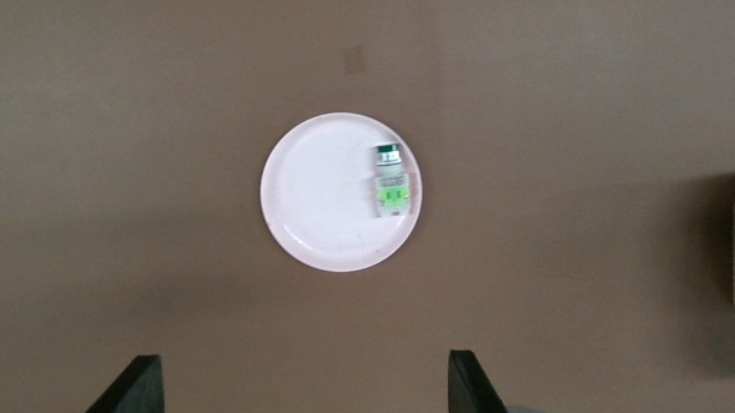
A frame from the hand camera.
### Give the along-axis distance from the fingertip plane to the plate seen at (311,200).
40.9 centimetres.

